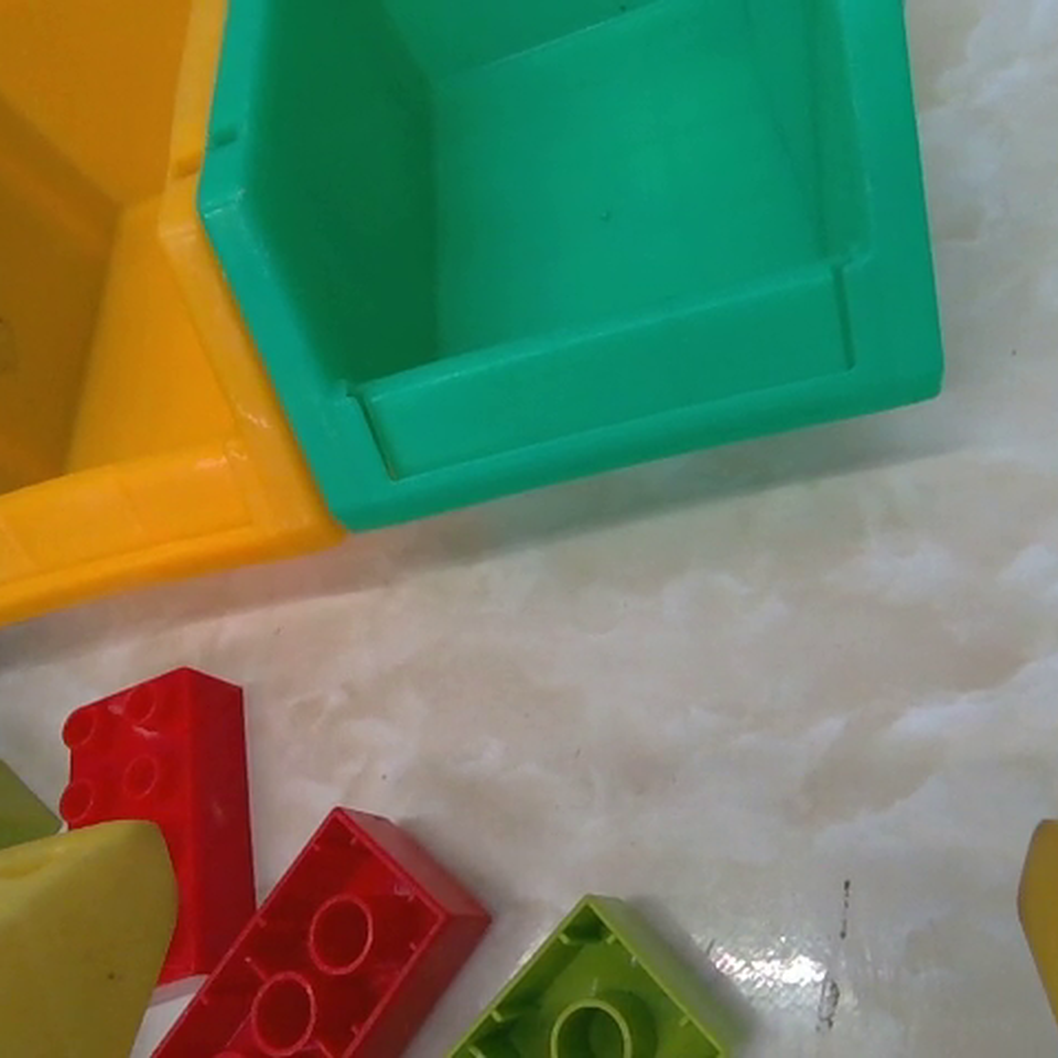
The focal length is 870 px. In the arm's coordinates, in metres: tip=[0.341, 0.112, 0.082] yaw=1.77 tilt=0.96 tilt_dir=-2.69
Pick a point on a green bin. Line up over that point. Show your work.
Green bin: pixel (549, 419)
Going straight down, the gripper lands at: (728, 907)
Error right in the picture ≈ -0.021 m
Error up in the picture ≈ 0.084 m
Picture right, in the arm's axes = (cos(yaw), sin(yaw)) = (cos(1.77), sin(1.77)) = (-0.198, 0.980)
Picture up, in the arm's axes = (-sin(yaw), cos(yaw)) = (-0.980, -0.198)
Move = error right × picture right + error up × picture up = -0.021 × (-0.198, 0.980) + 0.084 × (-0.980, -0.198) = (-0.078, -0.037) m
Goal = tip + move = (0.341, 0.112) + (-0.078, -0.037) = (0.263, 0.075) m
Distance to move = √((-0.078)² + (-0.037)²) = 0.086 m
Lined up before the move (within 0.02 m)? 0.086 ≥ 0.02, so no
